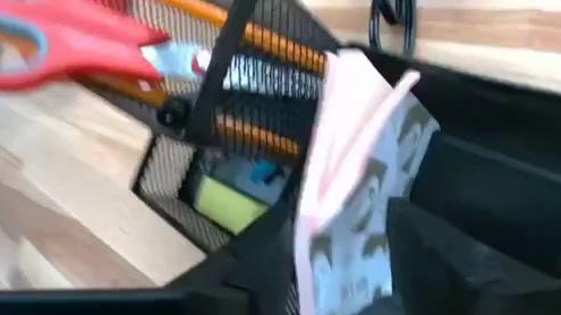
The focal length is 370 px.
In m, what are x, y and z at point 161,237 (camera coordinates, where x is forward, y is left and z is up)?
(0.243, 0.076, -0.051)

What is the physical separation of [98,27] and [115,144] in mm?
173

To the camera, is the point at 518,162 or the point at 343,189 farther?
the point at 518,162

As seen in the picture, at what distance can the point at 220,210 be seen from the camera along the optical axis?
20.6cm

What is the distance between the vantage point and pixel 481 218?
137 mm

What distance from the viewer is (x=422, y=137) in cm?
14.3

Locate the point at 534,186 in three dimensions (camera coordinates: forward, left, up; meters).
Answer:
(0.125, -0.091, -0.010)

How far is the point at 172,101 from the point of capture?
0.101 metres

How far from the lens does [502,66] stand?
0.144 meters

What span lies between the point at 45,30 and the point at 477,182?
164 mm

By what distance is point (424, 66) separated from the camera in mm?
116

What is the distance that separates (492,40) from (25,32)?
6.93 inches

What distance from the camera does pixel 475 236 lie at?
138 millimetres

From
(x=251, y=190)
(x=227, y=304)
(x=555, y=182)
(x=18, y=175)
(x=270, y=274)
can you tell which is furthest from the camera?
(x=18, y=175)

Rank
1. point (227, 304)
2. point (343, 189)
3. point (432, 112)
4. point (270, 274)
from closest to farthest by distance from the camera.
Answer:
point (227, 304) < point (270, 274) < point (343, 189) < point (432, 112)

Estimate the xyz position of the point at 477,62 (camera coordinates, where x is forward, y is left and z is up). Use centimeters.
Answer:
(15.0, -8.4, 4.0)

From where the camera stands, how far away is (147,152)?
0.664 ft

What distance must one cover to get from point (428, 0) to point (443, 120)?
0.201 feet

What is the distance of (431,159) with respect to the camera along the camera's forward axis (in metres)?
0.150

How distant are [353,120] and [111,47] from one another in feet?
0.295

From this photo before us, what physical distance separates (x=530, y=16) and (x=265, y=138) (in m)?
0.121

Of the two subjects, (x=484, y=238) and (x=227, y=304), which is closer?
(x=227, y=304)
